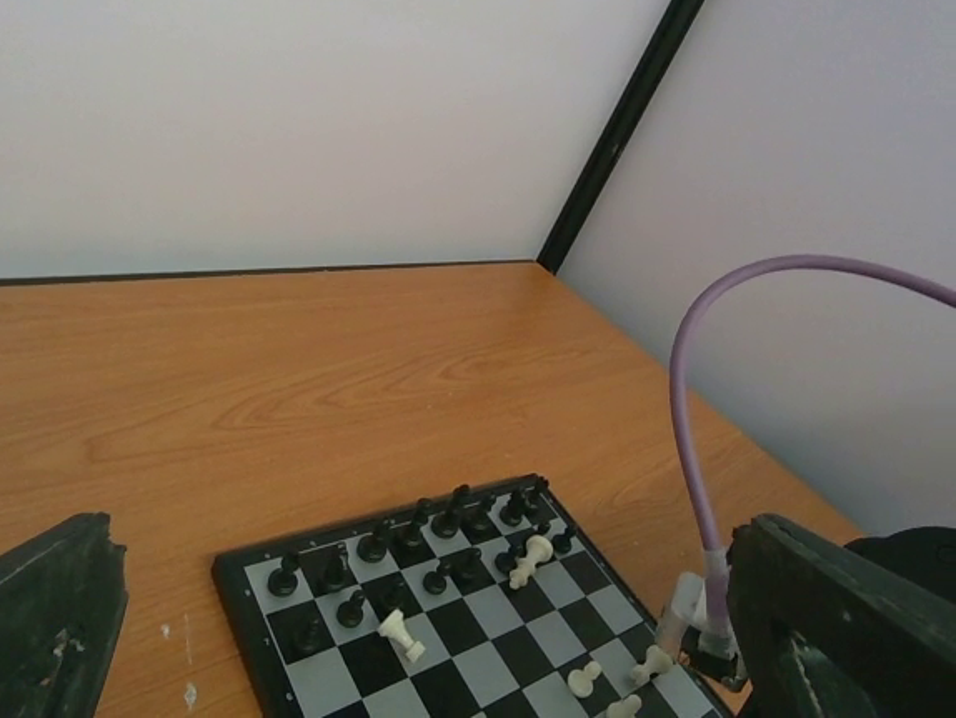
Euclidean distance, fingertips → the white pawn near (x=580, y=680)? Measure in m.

0.37 metres.

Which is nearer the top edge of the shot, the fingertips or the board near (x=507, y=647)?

The fingertips.

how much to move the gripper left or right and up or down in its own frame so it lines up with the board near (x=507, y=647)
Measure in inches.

2 inches to the right; 11 inches down.

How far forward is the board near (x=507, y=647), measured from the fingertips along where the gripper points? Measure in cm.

21 centimetres.

